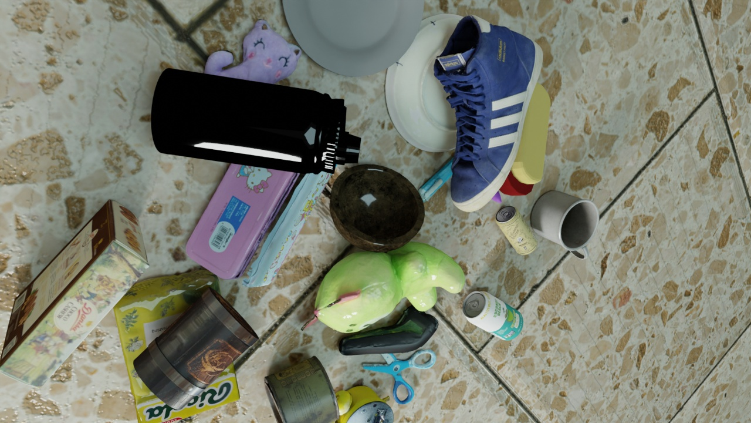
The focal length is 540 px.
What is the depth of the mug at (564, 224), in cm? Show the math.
Opposite edges: (531, 209), (594, 232)
Actual span across the view ≈ 10.9 cm
Span in the image = sqrt((594 - 531)^2 + (232 - 209)^2) = 67 px
Distance = focal length * actual span / span in the image = 540 * 10.9 / 67 = 87.9 cm
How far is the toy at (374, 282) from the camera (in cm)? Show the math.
Opposite edges: (303, 326), (465, 277)
Actual span across the view ≈ 22.5 cm
Span in the image = sqrt((465 - 303)^2 + (326 - 277)^2) = 169 px
Distance = focal length * actual span / span in the image = 540 * 22.5 / 169 = 71.9 cm
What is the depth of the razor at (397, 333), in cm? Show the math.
Opposite edges: (344, 355), (431, 315)
Actual span across the view ≈ 14.0 cm
Span in the image = sqrt((431 - 344)^2 + (355 - 315)^2) = 96 px
Distance = focal length * actual span / span in the image = 540 * 14.0 / 96 = 78.8 cm
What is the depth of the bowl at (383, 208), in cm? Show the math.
Opposite edges: (329, 208), (424, 208)
Actual span across the view ≈ 12.1 cm
Span in the image = 424 - 329 = 95 px
Distance = focal length * actual span / span in the image = 540 * 12.1 / 95 = 68.8 cm
